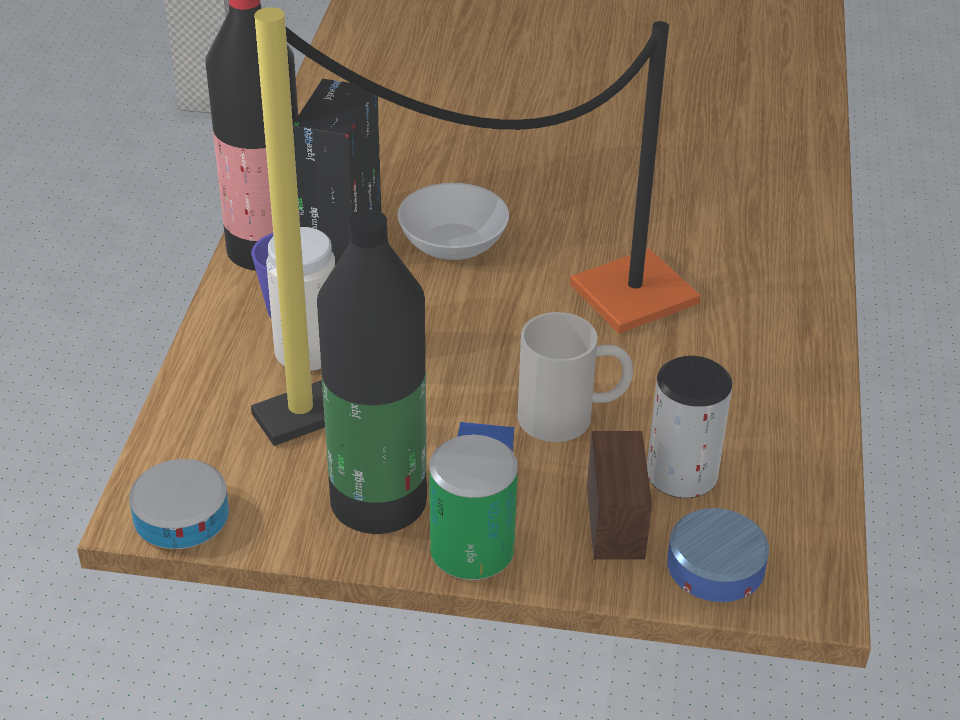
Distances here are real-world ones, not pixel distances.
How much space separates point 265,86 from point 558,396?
40.1 cm

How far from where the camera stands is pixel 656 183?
1845mm

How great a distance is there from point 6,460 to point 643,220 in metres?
1.342

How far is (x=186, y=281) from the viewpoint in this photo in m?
2.901

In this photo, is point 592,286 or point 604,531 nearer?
point 604,531

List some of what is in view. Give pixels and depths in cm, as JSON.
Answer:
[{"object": "can", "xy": [179, 503], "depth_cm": 140.0}]

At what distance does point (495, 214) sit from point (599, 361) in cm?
24.1

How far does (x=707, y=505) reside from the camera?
1456 millimetres

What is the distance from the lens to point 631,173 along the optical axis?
1.860 meters

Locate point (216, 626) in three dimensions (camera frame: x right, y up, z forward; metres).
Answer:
(-0.378, -0.382, 2.296)

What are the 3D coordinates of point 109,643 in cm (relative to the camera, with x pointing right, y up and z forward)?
(-52.6, -40.2, 227.0)

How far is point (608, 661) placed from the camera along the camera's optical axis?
2.259m

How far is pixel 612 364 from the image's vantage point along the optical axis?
160.2 centimetres

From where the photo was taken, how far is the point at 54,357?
2.736m

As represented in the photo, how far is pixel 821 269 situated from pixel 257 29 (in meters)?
0.736

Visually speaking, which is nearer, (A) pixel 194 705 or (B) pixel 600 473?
(B) pixel 600 473

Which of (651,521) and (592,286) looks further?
(592,286)

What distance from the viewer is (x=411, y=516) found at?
142.7cm
